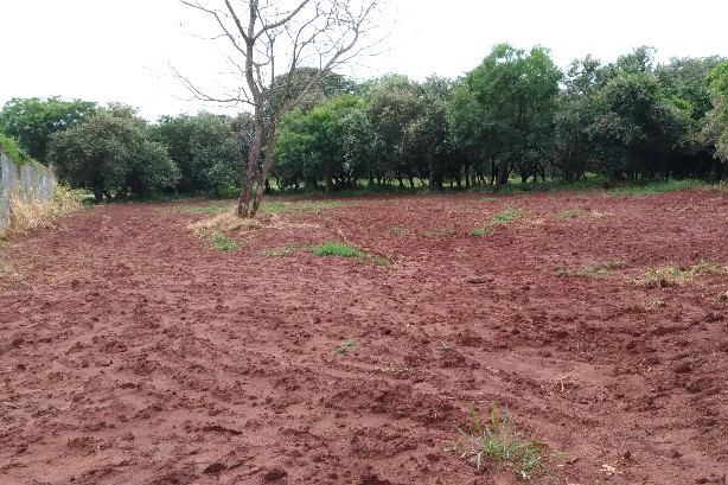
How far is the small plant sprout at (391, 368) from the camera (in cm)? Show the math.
Opposite edges: (374, 367), (412, 372)
Real size ≈ 29.2 cm
Apparent size = √((412 − 374)² + (372 − 367)²) = 38 px
Focal length ≈ 680 px
Distance from the camera = focal length × real size ÷ apparent size = 680 × 29.2 ÷ 38 = 522.5 cm
